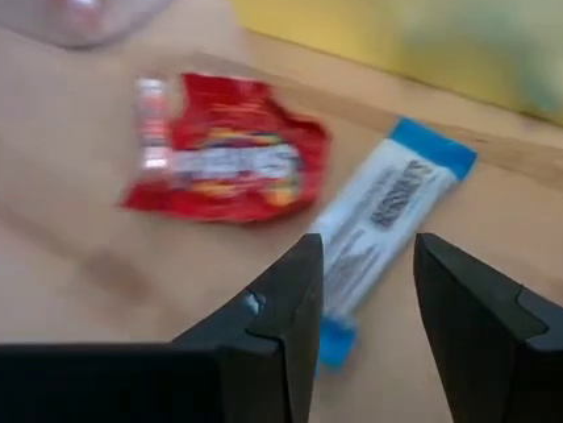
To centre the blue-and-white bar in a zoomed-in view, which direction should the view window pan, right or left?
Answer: right
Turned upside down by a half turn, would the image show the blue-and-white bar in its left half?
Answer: yes
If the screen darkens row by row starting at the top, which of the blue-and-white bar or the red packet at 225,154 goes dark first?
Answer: the red packet
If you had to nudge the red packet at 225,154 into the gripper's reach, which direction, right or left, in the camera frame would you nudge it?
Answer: right
